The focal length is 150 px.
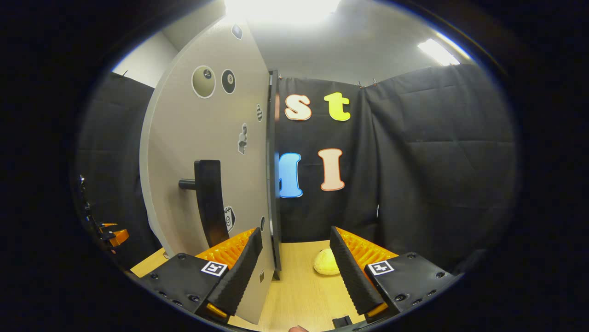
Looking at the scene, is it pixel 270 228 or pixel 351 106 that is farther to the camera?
pixel 351 106

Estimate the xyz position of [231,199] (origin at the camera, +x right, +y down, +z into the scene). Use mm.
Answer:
(-103, 55, 217)

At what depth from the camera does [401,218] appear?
27.30 inches

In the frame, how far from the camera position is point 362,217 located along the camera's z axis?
0.893 metres

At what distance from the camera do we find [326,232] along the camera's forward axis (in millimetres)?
902

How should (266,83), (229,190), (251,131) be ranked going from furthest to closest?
(266,83) → (251,131) → (229,190)

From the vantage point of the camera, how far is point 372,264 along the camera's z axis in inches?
2.52

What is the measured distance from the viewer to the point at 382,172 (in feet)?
2.827

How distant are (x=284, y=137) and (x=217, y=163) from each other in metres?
0.784

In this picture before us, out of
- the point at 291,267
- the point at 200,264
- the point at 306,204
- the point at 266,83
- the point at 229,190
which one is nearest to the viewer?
the point at 200,264

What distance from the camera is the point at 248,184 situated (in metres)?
0.285

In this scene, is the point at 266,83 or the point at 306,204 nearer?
the point at 266,83

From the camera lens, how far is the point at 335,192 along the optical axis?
0.920 meters

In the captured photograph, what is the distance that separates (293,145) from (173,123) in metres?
0.810

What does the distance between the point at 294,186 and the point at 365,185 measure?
480 millimetres

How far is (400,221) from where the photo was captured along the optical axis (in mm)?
696

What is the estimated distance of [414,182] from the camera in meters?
0.656

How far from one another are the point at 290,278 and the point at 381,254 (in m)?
0.604

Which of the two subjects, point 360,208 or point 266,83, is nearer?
point 266,83

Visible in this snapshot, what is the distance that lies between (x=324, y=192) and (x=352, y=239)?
813mm

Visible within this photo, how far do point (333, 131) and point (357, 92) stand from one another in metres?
0.523

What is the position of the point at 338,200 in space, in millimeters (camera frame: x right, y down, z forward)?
(286, 232, 919)

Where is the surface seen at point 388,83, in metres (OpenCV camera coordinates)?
(0.713, -0.747, 0.772)
